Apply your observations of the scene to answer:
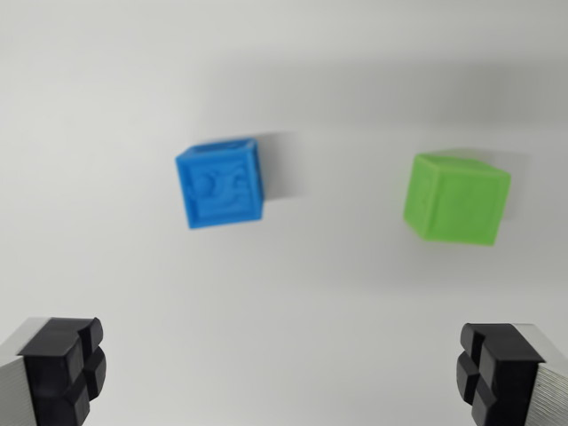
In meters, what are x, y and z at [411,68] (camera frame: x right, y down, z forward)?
(0.094, -0.113, 0.350)

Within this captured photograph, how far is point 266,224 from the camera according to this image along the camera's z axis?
38.2 centimetres

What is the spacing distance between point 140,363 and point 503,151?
366 mm

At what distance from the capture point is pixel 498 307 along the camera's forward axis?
40.7 cm

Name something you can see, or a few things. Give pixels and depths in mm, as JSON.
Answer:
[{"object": "blue cube", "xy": [220, 182], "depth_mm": 323}, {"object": "green cube", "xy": [454, 198], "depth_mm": 323}, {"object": "white table", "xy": [284, 71], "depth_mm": 349}]

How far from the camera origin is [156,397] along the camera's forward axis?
16.70 inches

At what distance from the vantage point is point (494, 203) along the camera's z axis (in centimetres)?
32.2

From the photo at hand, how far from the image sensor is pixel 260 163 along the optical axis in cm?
36.7

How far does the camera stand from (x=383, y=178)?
373 millimetres

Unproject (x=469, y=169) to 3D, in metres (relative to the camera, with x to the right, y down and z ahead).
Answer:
(0.129, -0.032, 0.325)

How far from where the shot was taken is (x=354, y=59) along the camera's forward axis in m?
0.348

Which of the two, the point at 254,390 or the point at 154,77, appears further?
the point at 254,390

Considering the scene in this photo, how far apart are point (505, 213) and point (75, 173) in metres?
0.358

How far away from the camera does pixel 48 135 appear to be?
1.173 feet

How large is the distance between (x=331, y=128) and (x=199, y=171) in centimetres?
11.3

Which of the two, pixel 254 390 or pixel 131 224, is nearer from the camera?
pixel 131 224

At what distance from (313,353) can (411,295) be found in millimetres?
104

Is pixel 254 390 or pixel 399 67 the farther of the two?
pixel 254 390
